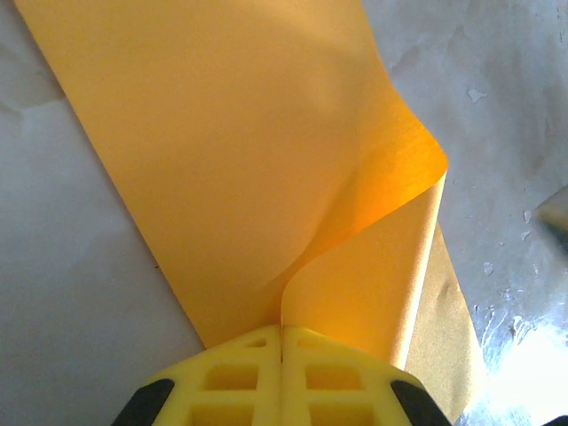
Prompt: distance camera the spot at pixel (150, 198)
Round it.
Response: 8 cm.

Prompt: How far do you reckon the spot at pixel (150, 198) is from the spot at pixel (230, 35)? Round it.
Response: 5 cm.

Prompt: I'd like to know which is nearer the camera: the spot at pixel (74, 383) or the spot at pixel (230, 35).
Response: The spot at pixel (74, 383).

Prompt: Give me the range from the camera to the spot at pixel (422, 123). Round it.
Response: 13 cm.

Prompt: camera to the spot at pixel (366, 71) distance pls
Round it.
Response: 12 cm.

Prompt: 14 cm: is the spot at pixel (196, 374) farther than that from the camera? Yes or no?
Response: No.

